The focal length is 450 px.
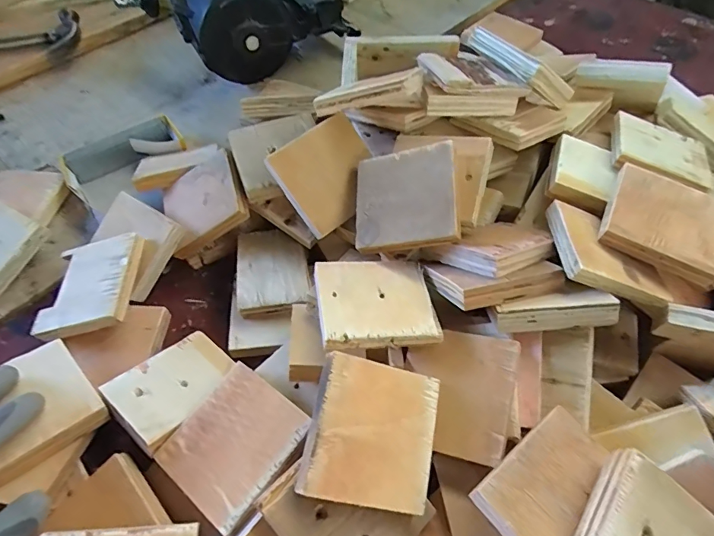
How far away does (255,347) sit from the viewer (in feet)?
1.340

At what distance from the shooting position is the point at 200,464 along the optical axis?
0.329 meters

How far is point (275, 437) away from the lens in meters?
0.328

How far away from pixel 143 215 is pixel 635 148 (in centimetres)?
47.0

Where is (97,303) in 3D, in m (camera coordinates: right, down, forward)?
(-0.222, 0.030, 0.399)

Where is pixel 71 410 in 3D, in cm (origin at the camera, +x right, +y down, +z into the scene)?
(-20.8, 10.4, 34.1)

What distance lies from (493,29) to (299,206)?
467 millimetres

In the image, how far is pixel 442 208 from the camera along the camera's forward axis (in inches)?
14.50

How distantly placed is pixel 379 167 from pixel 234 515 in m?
0.297

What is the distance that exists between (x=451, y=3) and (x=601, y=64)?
15.47 inches

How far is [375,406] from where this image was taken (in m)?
0.314

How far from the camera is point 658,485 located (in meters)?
0.260

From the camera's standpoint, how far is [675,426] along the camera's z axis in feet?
1.042

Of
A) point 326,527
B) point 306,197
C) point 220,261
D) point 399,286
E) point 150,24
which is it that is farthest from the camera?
point 150,24

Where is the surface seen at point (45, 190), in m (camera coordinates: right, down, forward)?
(-0.340, -0.084, 0.511)

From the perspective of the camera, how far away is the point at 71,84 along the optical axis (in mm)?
636

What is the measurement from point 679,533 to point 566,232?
0.700 feet

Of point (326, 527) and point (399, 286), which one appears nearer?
point (326, 527)

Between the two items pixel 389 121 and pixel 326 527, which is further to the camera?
pixel 389 121

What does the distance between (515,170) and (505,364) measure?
0.228m

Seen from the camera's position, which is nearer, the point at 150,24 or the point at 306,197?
the point at 306,197

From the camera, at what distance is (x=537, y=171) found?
460mm

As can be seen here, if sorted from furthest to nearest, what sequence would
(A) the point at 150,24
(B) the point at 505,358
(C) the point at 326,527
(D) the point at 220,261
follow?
(A) the point at 150,24 → (D) the point at 220,261 → (B) the point at 505,358 → (C) the point at 326,527
